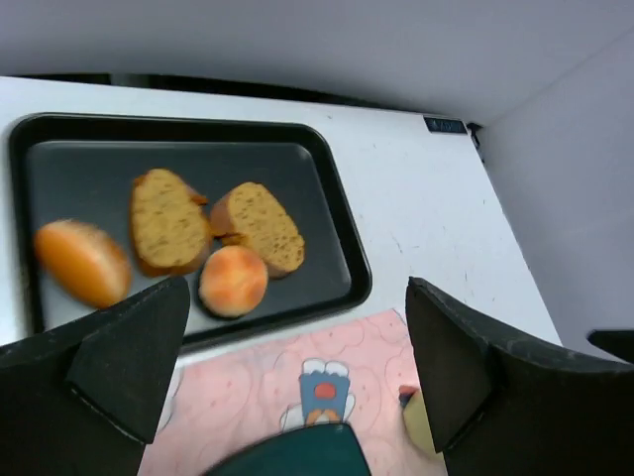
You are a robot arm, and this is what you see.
<question>How far are the gripper fingertips from the bun at (234, 278) in m? Reply in plain English.</question>
<answer>approx 0.21 metres</answer>
<question>I need to line up with the bread at (77, 253). How far sideways in m? Reply in plain English.</question>
<answer>0.17 metres to the left, more or less.</answer>
<question>Give me the depth of the bread at (77, 253). [m] Reply in plain English.</question>
<answer>0.29 metres or so.</answer>
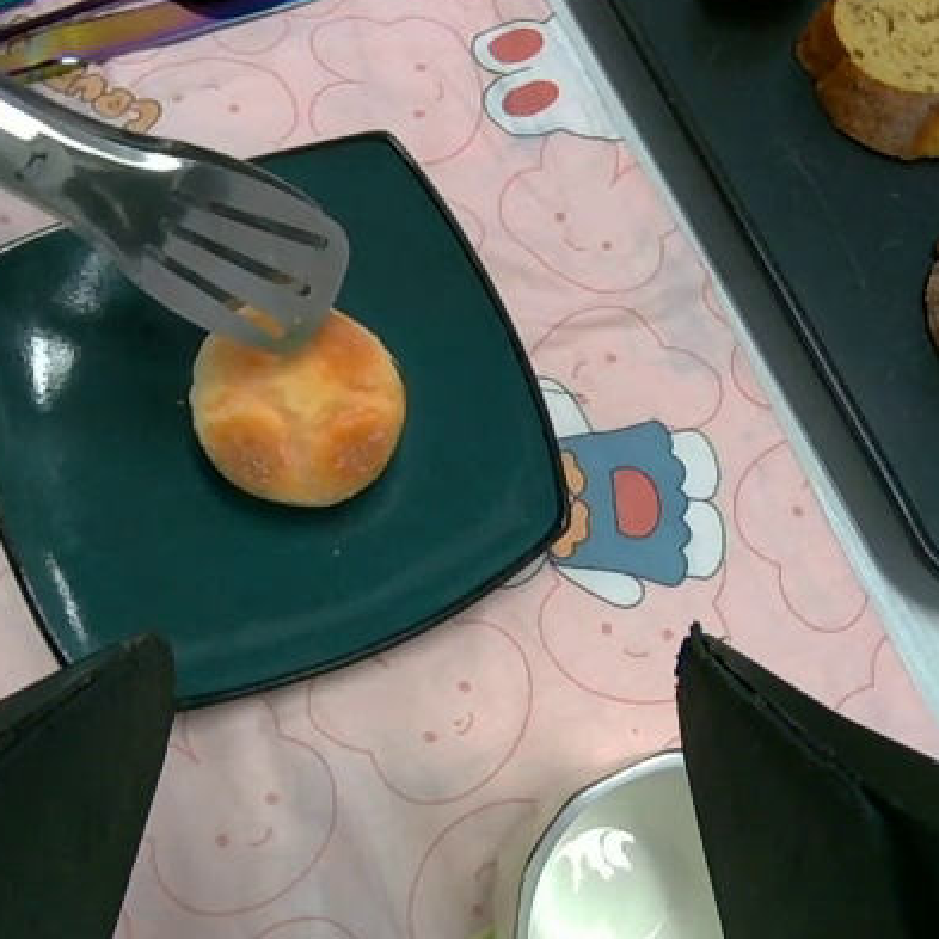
<question>How far are the gripper fingertips from the bun at (302, 428) in m? Reply in plain English.</question>
<answer>approx 0.16 metres</answer>
<question>I need to line up with the bread at (923, 58). How far sideways in m? Reply in plain English.</question>
<answer>0.19 metres to the right, more or less.</answer>
<question>Give me the depth of the plate at (125, 536). [m] Reply in plain English.</question>
<answer>0.31 metres or so.</answer>
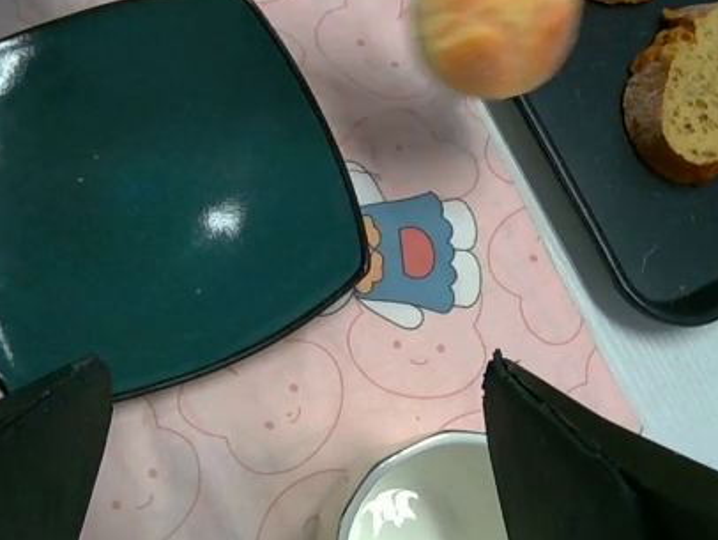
<question>How far are the gripper fingertips from the plate at (138, 202) in m? Reply in plain English.</question>
<answer>approx 0.20 metres</answer>
<question>I need to line up with the bread at (717, 78). How far sideways in m? Reply in plain English.</question>
<answer>0.21 metres to the right, more or less.</answer>
<question>Give me the depth of the bread at (717, 78). [m] Reply in plain English.</question>
<answer>0.36 metres or so.</answer>
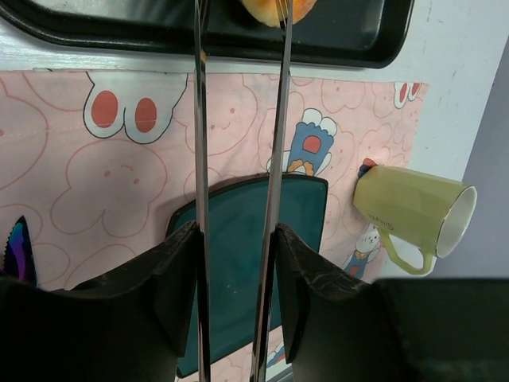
<question>How far are the gripper fingertips from the bread at (266, 15) in m? Reply in plain English.</question>
<answer>approx 0.15 metres</answer>
<question>I need to line up with the pale green cup at (417, 207). How far sideways in m? Reply in plain English.</question>
<answer>0.18 metres to the right, more or less.</answer>
<question>Give me the depth of the pale green cup at (417, 207). [m] Reply in plain English.</question>
<answer>0.32 metres or so.</answer>
